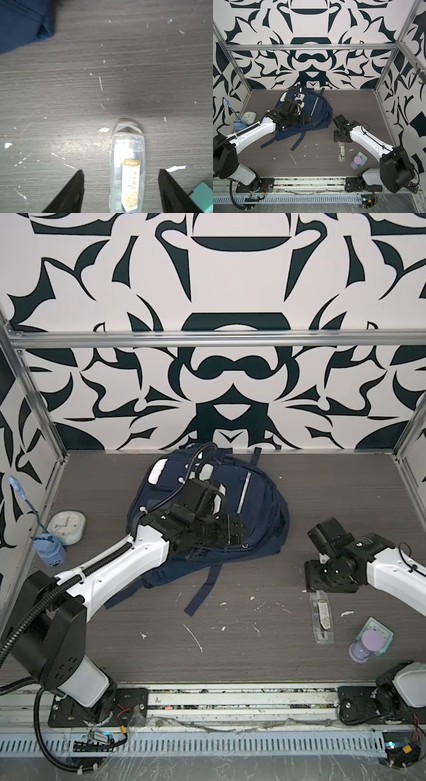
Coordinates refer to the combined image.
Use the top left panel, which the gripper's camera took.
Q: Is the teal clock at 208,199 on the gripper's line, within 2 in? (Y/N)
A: N
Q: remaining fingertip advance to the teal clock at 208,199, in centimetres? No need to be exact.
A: About 2 cm.
